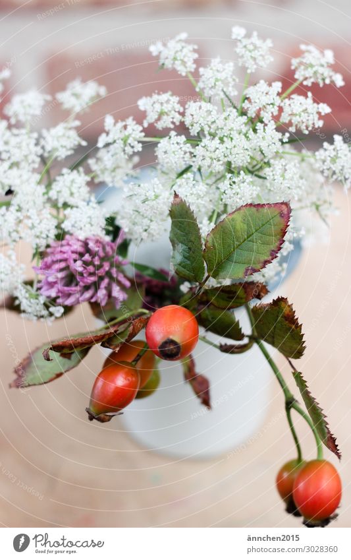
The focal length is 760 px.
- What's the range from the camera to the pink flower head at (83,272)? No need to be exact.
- 25 centimeters.
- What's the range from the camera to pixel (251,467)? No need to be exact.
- 35 centimeters.
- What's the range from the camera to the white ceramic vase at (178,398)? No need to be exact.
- 31 centimeters.
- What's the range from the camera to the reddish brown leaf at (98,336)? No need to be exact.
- 22 centimeters.
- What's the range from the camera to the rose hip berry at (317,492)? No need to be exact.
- 23 centimeters.
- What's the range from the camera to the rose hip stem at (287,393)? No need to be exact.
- 25 centimeters.
